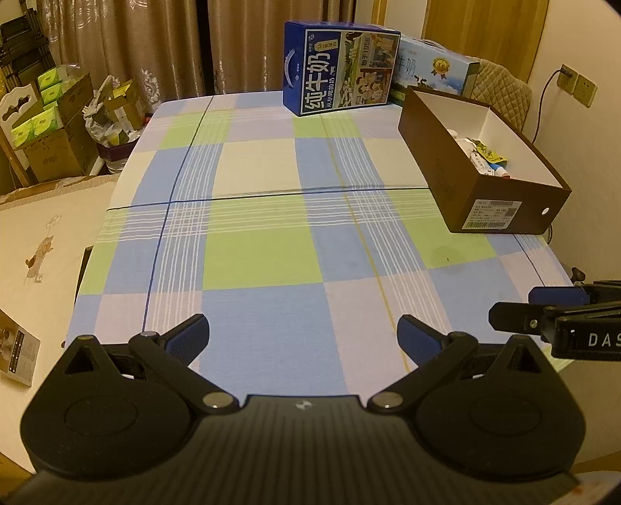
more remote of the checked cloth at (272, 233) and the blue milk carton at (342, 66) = blue milk carton
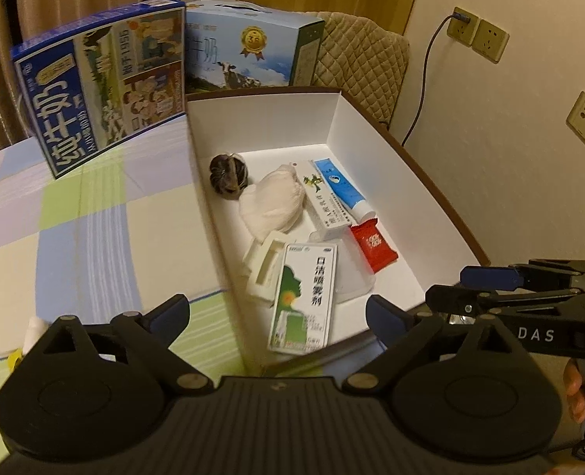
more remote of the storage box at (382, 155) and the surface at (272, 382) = storage box at (382, 155)
